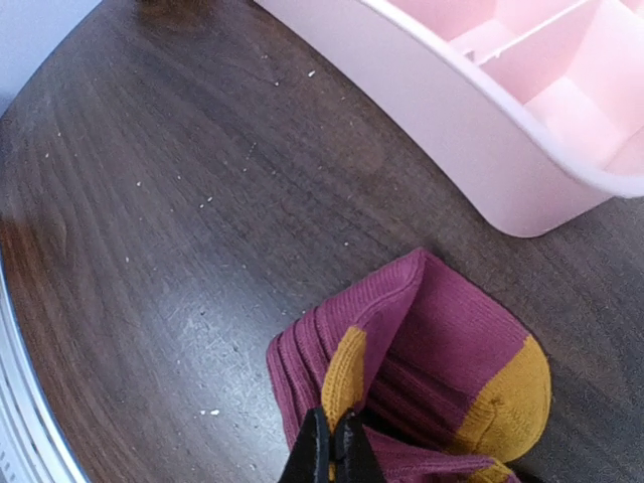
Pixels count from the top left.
- Give me the depth of the socks at (443, 332).
- 5.2 inches
- Camera-to-point (247, 320) range?
- 6.2 inches
- Say the depth of point (141, 358).
- 6.4 inches
- Determine the distance from point (275, 361) to the socks at (443, 332).
- 2.8 inches
- Pick the nearer of point (523, 187) and point (275, 361).
- point (523, 187)
- What depth would a depth sensor at the camera report for point (240, 219)?
- 6.7 inches
- I'd like the distance from the camera to point (157, 394).
- 6.1 inches
- Between point (141, 358) and point (523, 187), what's the distance?
- 7.7 inches
